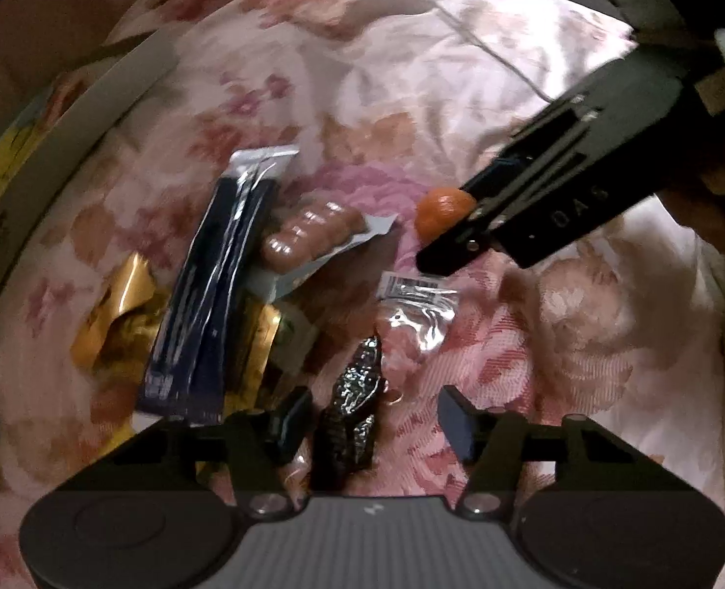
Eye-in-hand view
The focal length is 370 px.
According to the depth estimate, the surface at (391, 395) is 0.158 metres from the camera.
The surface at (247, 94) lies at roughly 0.224 metres from the camera.
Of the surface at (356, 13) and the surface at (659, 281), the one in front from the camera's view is the surface at (659, 281).
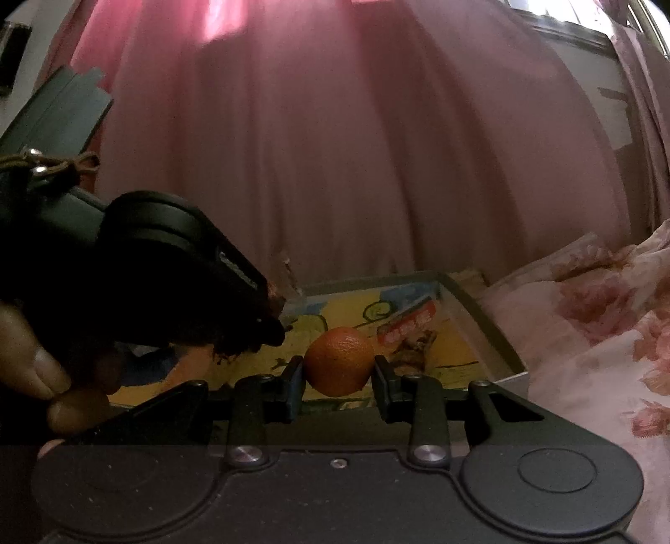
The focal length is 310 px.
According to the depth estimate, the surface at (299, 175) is 0.451 metres from the camera.
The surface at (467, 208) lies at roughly 0.430 metres from the camera.
